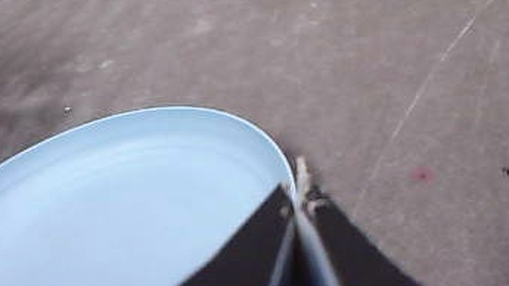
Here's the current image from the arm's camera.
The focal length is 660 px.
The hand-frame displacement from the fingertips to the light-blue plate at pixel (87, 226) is 10.4 cm left, 11.9 cm down and 16.5 cm forward.
